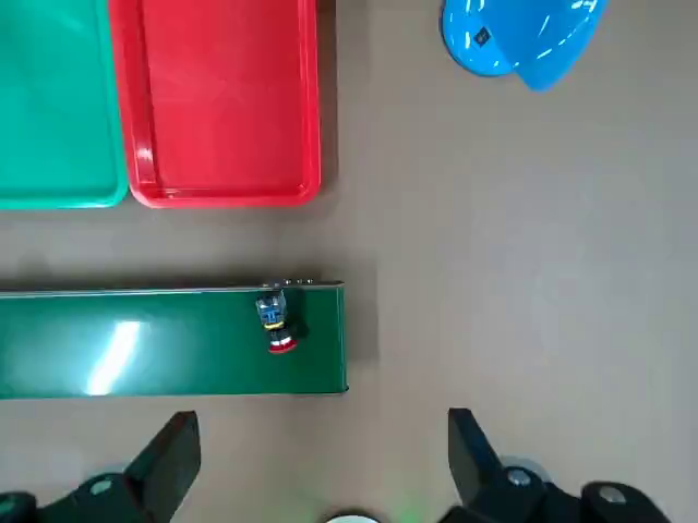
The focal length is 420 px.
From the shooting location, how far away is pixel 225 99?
576 mm

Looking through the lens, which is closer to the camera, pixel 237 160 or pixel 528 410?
pixel 237 160

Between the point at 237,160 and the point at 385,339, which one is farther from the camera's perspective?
the point at 385,339

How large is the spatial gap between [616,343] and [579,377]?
0.248ft

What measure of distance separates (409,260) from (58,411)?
612mm

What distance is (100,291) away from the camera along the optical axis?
568 mm

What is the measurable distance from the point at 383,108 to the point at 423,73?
71mm

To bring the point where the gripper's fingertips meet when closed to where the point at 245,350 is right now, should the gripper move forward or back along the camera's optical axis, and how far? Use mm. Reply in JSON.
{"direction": "forward", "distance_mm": 424}

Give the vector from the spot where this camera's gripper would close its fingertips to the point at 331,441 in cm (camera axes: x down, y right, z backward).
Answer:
(23.5, -2.3, -52.6)

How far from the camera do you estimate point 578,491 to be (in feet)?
2.281

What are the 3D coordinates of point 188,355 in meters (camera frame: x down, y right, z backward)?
(0.128, -0.224, -0.581)

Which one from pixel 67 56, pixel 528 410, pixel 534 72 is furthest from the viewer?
pixel 528 410

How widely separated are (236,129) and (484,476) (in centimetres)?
57.0

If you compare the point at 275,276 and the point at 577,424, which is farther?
the point at 577,424

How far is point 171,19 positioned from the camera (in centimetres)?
55.6

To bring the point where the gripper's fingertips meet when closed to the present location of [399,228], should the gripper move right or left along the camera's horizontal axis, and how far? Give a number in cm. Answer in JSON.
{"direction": "right", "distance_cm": 8.0}

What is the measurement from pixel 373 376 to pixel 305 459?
184 mm

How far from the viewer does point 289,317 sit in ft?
1.868

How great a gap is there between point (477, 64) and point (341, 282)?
0.342 meters

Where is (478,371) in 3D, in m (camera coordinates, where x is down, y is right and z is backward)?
(0.167, 0.198, -0.654)

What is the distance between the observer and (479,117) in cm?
58.0

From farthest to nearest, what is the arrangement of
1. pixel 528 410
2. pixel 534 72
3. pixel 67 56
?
pixel 528 410 > pixel 67 56 > pixel 534 72

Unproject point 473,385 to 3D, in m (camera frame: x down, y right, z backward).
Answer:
(0.191, 0.193, -0.659)

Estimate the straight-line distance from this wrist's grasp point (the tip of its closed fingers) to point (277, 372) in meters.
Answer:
0.449

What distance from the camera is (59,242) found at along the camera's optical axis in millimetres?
622

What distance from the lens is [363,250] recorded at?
0.619 m

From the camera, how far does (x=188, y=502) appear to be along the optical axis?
27.90 inches
